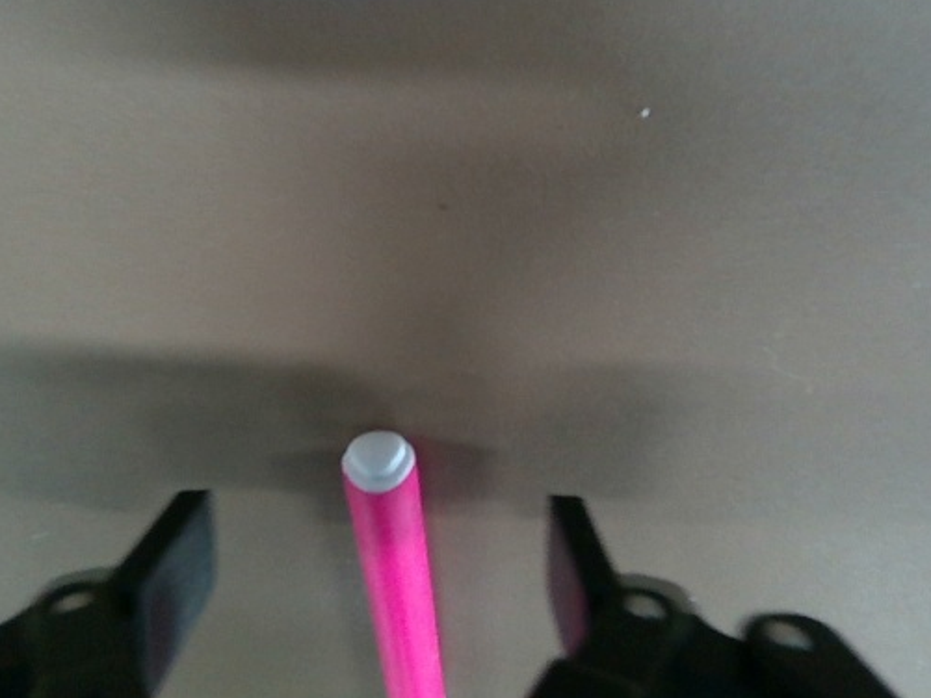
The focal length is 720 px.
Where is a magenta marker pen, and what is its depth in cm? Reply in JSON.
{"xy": [380, 470], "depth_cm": 15.2}
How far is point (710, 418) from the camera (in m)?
0.158
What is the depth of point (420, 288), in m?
0.141
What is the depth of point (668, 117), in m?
0.125
